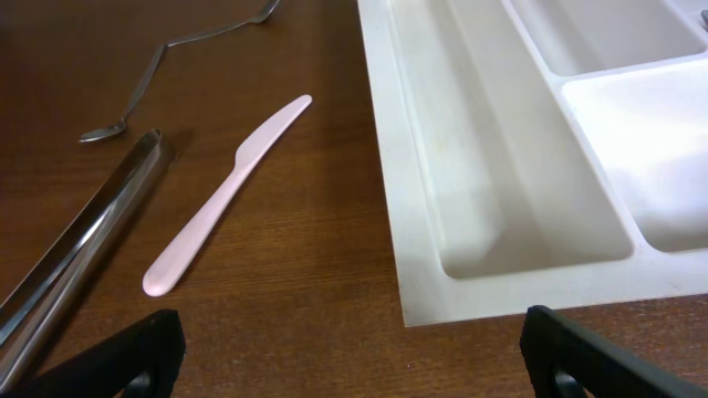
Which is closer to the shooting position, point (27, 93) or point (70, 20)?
point (27, 93)

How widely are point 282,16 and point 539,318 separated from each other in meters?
0.355

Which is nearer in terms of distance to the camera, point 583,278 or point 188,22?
point 583,278

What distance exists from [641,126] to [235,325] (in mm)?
257

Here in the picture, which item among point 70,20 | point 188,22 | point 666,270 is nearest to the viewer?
point 666,270

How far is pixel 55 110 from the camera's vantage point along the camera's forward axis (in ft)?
1.083

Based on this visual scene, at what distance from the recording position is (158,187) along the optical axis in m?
0.258

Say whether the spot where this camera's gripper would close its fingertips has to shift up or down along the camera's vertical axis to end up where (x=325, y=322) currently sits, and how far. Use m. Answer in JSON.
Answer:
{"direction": "down", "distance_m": 0.031}

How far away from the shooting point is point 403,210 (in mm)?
167

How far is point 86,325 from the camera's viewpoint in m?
0.211

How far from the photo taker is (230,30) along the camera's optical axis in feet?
1.152

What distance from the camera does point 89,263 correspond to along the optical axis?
219mm

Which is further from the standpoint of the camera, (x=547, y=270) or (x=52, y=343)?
(x=52, y=343)

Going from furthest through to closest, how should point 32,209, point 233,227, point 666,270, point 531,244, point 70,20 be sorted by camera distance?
point 70,20, point 32,209, point 233,227, point 531,244, point 666,270

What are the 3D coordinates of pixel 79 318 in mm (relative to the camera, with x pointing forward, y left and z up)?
(214, 167, -72)

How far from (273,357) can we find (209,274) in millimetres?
66

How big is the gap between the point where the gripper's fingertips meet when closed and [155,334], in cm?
4.7

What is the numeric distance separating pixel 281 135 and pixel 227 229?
0.263 ft

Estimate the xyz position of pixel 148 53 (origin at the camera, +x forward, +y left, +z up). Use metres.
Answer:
(0.353, 0.205, 0.146)

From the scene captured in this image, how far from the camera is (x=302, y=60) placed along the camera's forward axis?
12.13 inches

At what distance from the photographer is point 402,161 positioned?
0.178 m

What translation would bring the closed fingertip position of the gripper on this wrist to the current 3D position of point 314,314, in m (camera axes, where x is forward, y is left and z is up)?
(0.098, 0.021, -0.028)

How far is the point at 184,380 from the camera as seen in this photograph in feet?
0.611

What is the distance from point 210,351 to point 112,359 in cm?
13.7

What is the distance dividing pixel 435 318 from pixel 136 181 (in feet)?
0.711

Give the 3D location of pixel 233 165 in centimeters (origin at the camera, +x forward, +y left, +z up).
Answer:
(25.8, 8.8, 2.5)

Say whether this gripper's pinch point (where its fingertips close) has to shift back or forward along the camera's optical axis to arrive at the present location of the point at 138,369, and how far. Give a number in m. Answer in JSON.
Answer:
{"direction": "back", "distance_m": 0.019}
